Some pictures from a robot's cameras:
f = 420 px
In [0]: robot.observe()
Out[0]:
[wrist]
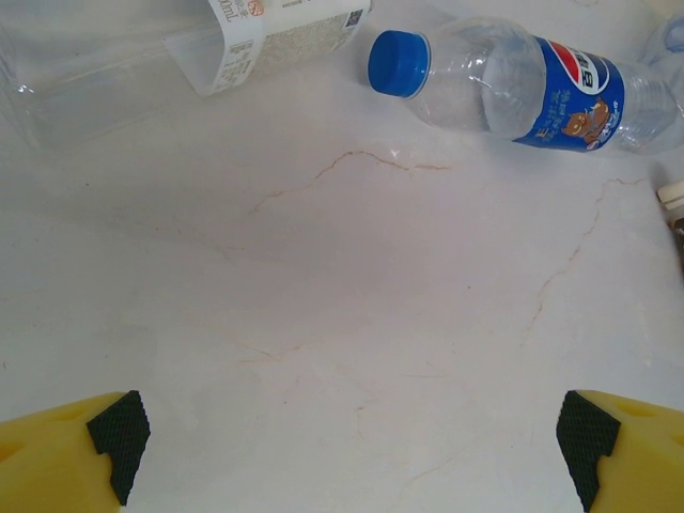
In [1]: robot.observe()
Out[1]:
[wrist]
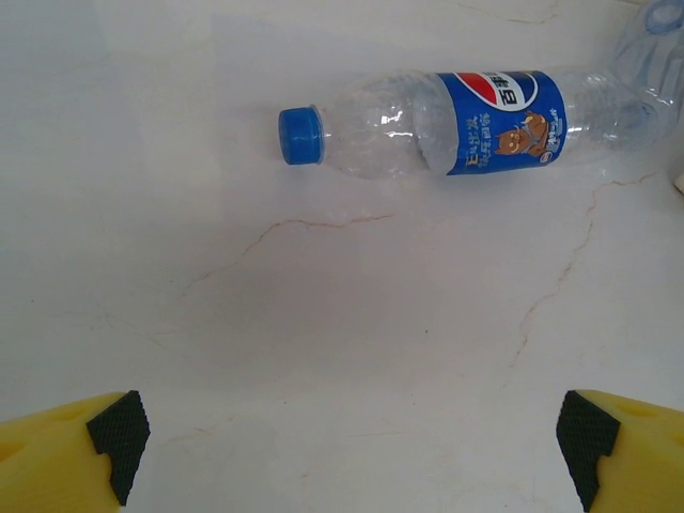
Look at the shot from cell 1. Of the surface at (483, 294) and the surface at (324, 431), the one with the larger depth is the surface at (483, 294).
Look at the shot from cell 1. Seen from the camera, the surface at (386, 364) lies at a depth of 9 inches.
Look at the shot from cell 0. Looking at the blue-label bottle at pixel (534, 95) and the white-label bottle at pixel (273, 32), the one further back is the blue-label bottle.
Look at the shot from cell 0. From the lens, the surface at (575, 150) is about 11 inches away.
